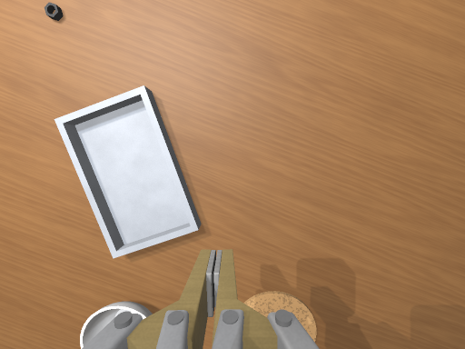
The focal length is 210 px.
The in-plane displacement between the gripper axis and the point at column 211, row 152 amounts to 0.02 m to the left and 0.05 m up.
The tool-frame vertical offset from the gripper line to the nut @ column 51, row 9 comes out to 0.20 m up.
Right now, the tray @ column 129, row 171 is 0.17 m from the gripper tips.
